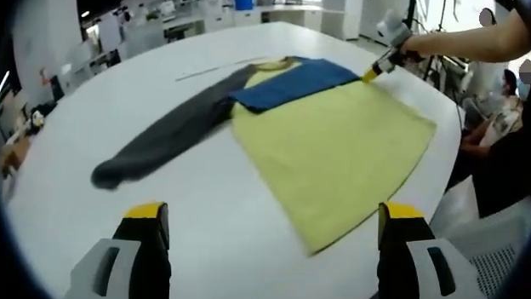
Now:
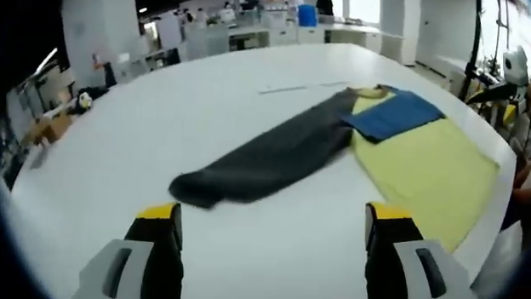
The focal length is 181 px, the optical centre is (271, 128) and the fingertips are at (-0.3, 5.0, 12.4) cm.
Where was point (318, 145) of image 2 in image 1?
[199, 122]
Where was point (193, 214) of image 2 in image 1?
[104, 196]
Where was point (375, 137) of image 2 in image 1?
[257, 107]
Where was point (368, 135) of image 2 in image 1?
[249, 107]
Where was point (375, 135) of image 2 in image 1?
[257, 106]
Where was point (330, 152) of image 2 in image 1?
[207, 128]
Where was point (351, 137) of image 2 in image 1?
[231, 111]
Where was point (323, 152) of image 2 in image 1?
[201, 128]
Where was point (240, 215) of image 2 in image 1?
[134, 191]
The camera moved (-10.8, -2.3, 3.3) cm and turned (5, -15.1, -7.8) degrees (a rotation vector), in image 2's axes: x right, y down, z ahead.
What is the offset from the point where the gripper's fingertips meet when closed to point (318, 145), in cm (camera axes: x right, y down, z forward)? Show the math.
Match in image 1: (199, 122)
Lens distortion: small
With the camera's turn undone = (199, 122) rotated by (-5, 15.1, 7.8) degrees = (250, 132)
Parallax in x = 250 − 318 = -68 px
Pixels from centre = 250 − 271 = -21 px
Depth = (focal length × move right − pixels from centre × move ahead) / parallax = (181 × (-10.8) − (-21) × 3.3) / (-68) = (-1954.8 − (-69.3)) / (-68) = -1885.5 / (-68) = 27.7 cm
Right of the camera ≈ 7.3 cm
Down from the camera ≈ 2.5 cm
Offset = (right, down, depth) − fingertips = (7.3, 2.5, 27.7) − (-0.3, 5.0, 12.4) = (7.6, -2.5, 15.3) cm
Between the fingers? no
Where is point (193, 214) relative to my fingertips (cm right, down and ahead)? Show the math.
Match in image 1: (104, 196)
Lens distortion: significant, but it mostly cancels in the depth
With the camera's turn undone = (104, 196) rotated by (-5, 15.1, 7.8) degrees = (166, 183)
Parallax in y = 183 − 214 = -31 px
Pixels from centre = 183 − 128 = 55 px
Depth = (focal length × move down − pixels from centre × move ahead) / parallax = (181 × (-2.3) − 55 × 3.3) / (-31) = (-416.3 − 181.5) / (-31) = -597.8 / (-31) = 19.3 cm
Right of the camera ≈ -9.8 cm
Down from the camera ≈ 10.6 cm
Offset = (right, down, depth) − fingertips = (-9.8, 10.6, 19.3) − (-0.3, 5.0, 12.4) = (-9.5, 5.6, 6.9) cm
Between the fingers? no
